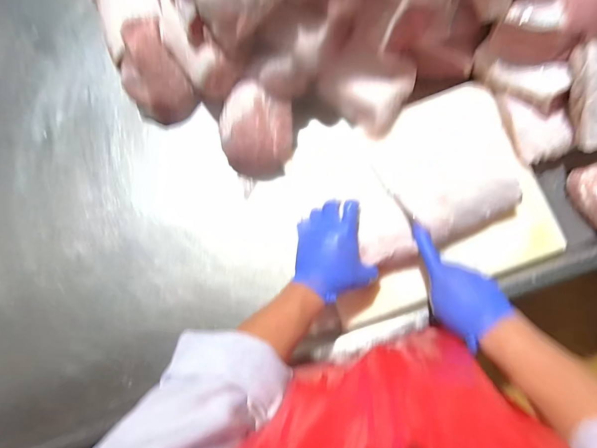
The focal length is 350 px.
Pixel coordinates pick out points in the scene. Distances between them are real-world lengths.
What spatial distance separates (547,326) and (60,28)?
65.57 inches

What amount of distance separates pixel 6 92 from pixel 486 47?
2.830ft

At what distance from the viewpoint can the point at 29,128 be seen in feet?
2.215

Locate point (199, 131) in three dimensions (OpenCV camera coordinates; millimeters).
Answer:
(-183, -170, 654)

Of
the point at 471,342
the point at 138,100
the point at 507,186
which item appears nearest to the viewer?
the point at 471,342

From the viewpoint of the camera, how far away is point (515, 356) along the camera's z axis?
1.226 feet

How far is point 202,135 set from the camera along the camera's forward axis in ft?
2.139

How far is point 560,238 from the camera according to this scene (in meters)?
0.545

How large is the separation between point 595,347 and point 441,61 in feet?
3.966

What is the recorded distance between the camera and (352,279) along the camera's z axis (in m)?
0.480

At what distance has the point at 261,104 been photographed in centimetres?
55.7

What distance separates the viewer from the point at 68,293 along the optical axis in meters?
0.634

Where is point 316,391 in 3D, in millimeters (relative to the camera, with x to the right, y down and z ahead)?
(17, 153, 324)

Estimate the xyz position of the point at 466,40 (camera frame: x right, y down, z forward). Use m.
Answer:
(0.264, -0.290, 0.554)

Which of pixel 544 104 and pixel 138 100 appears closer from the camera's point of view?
pixel 544 104

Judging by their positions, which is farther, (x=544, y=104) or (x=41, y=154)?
(x=41, y=154)

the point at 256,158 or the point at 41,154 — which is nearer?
the point at 256,158

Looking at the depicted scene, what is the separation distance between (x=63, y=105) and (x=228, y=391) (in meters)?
0.642

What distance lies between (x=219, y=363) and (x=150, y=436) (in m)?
0.085

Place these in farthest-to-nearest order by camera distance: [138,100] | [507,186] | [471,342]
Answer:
1. [138,100]
2. [507,186]
3. [471,342]

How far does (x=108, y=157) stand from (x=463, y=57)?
2.117 ft

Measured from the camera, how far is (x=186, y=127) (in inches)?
25.86

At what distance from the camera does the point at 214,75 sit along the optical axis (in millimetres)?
547
